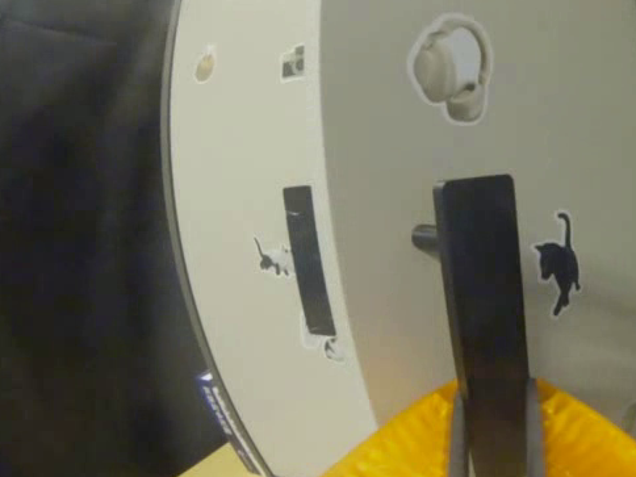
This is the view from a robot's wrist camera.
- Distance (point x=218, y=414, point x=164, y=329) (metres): 0.432
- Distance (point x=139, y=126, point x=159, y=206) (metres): 0.248
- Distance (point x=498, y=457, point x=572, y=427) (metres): 0.036
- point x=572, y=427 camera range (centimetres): 9.4
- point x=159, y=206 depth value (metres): 1.115
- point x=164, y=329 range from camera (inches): 43.3
